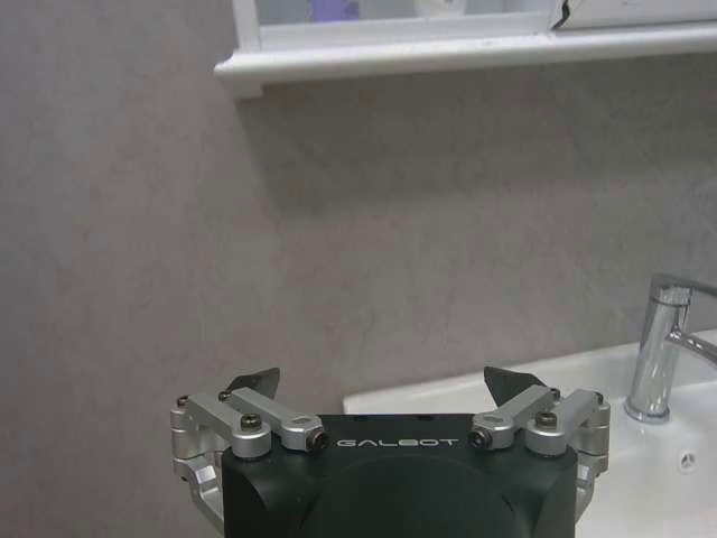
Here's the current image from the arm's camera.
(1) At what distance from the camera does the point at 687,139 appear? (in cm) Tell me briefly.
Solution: Roughly 55.8 centimetres from the viewpoint.
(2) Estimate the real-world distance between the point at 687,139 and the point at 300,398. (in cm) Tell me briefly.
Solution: Estimated: 59.3 centimetres.
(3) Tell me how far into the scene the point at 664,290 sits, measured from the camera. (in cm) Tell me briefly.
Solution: Depth: 51.6 centimetres.
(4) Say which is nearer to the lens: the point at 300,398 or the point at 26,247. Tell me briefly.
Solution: The point at 26,247 is nearer the lens.
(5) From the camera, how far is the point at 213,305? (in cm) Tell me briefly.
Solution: 51.6 centimetres from the camera.
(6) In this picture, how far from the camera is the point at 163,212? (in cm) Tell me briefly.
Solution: Roughly 47.9 centimetres.
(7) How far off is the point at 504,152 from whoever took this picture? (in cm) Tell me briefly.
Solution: The point at 504,152 sits about 51.7 centimetres away.
